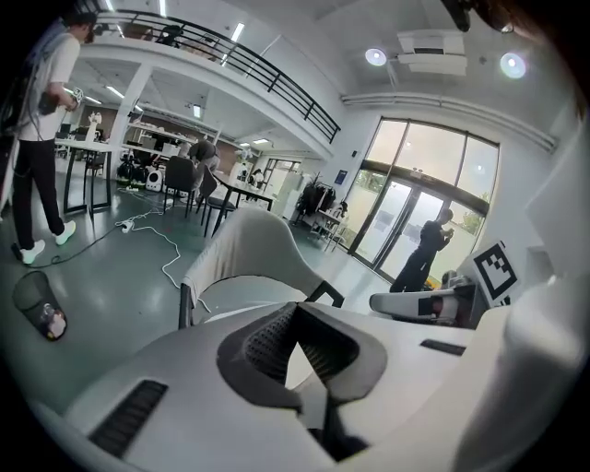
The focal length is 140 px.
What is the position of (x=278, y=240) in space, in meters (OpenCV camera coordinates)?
(-0.064, 0.016, 0.557)

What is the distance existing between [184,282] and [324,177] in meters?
4.677

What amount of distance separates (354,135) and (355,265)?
3.976 m

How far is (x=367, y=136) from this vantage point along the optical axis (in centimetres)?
335.9

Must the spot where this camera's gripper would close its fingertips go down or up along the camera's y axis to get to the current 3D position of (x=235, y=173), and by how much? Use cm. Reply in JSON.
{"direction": "up", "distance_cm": 68.3}

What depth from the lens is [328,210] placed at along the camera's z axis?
374.0cm

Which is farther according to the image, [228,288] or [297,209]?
[297,209]

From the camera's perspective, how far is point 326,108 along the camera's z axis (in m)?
3.444

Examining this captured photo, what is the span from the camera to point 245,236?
48.7cm

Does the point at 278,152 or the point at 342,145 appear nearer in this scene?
the point at 342,145

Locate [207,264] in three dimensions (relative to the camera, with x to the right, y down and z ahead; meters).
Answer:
(-0.243, 0.078, 0.348)

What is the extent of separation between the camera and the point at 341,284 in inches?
81.57

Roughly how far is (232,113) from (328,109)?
2993mm

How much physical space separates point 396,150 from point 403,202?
155.5 cm

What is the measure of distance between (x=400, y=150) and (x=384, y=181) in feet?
3.513

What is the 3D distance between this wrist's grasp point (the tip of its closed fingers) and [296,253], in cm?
46.4

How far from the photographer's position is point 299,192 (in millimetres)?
4445

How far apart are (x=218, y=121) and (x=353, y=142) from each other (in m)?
4.707

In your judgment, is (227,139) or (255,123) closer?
(255,123)

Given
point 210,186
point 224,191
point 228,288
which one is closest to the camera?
point 228,288

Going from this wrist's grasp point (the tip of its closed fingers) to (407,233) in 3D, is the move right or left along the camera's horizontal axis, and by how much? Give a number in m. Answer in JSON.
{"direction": "right", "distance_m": 2.655}

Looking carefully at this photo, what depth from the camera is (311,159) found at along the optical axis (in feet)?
15.722

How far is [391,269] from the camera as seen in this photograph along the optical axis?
116.56 inches

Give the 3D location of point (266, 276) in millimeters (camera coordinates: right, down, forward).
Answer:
(-117, 168, 566)

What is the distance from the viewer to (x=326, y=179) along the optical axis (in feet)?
13.863

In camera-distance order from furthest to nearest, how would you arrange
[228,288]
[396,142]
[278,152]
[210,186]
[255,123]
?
[278,152] > [255,123] > [396,142] > [210,186] > [228,288]

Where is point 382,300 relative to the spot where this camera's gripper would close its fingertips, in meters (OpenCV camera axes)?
(0.100, 0.026, 0.038)
